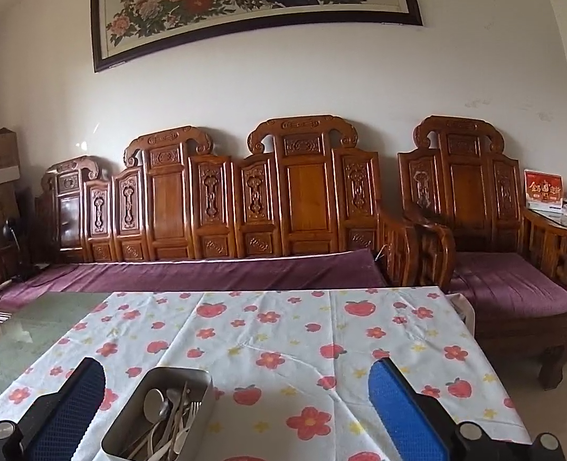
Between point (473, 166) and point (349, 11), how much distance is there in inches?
38.09

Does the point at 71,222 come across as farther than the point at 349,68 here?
Yes

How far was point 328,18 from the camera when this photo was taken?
4.516 feet

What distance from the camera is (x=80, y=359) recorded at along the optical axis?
59.8cm

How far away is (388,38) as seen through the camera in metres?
1.381

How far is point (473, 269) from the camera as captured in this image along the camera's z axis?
1161 millimetres

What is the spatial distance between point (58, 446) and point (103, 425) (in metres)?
0.494

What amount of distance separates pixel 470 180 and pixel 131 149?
177.1cm

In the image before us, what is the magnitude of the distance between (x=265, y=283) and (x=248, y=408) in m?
0.757

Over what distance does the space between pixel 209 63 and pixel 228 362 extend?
148.1 centimetres

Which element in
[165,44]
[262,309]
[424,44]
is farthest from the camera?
[165,44]

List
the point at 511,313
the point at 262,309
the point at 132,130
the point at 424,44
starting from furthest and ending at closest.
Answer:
the point at 132,130 → the point at 424,44 → the point at 511,313 → the point at 262,309

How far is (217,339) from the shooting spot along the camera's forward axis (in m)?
0.685

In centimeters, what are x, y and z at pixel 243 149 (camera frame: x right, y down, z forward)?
(-19.2, -41.2, 160.3)

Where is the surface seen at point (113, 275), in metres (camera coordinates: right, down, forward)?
(-0.826, 0.205, 1.426)

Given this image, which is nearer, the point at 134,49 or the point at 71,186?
the point at 134,49

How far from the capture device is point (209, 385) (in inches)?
18.24

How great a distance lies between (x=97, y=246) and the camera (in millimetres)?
1673

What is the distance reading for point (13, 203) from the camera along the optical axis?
1.628m

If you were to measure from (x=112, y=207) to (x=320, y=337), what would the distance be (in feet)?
4.860

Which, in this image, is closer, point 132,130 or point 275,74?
point 275,74

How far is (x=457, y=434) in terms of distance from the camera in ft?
0.219

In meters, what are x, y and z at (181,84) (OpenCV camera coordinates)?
(-0.508, -0.793, 1.551)
